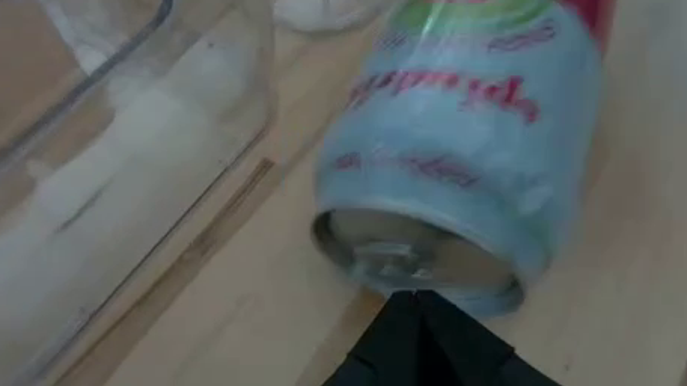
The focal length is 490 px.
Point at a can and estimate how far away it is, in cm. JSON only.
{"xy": [458, 137], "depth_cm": 10.4}
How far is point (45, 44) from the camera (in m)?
0.190
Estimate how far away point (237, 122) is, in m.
0.177
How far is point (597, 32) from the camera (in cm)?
12.5
